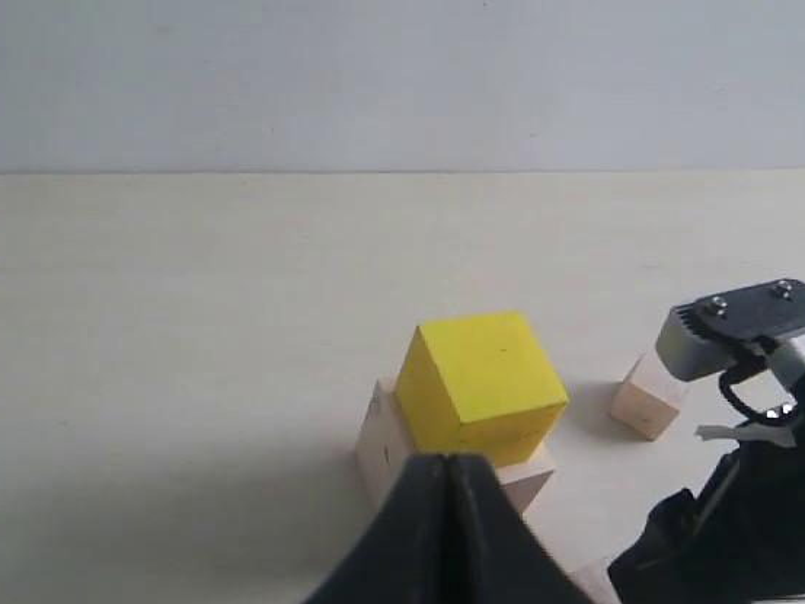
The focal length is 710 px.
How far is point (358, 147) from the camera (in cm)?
62.9
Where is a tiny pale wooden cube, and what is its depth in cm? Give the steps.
Position in the image: (649, 396)
Endpoints: (624, 379), (676, 414)
Size in the image = √((676 − 624)² + (414 − 379)²) = 63 px
Real size ≈ 4.3 cm
Depth = focal length × real size / size in the image = 710 × 4.3 / 63 = 48.5 cm
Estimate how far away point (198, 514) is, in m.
0.407
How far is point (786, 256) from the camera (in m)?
0.739
